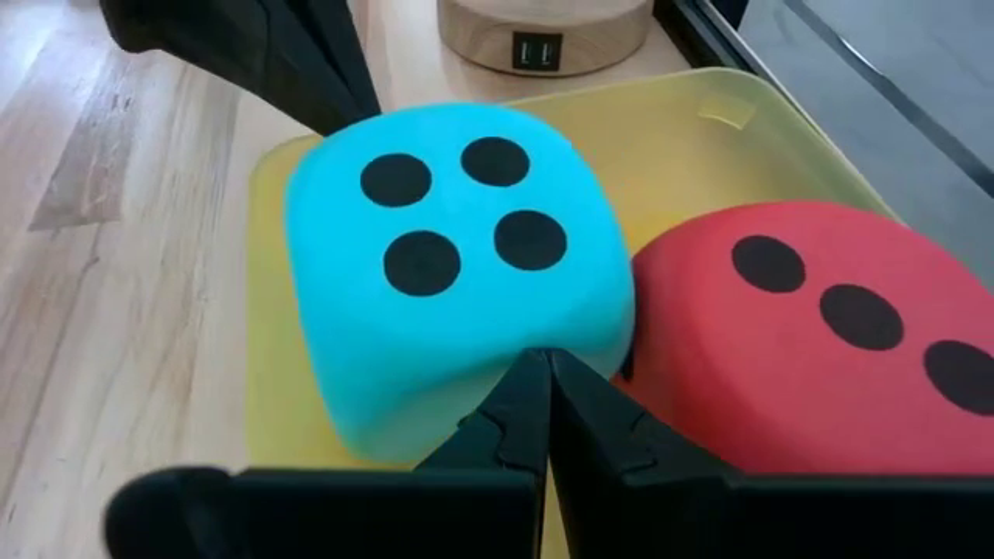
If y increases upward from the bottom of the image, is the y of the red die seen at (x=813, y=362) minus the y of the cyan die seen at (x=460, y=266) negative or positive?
Negative.
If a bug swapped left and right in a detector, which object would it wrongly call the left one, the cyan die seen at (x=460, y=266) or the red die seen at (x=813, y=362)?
The red die.
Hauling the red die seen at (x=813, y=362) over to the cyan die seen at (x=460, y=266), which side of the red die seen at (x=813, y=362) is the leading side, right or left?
Left.
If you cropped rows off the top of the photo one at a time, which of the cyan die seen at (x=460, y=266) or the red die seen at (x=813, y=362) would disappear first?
The cyan die.
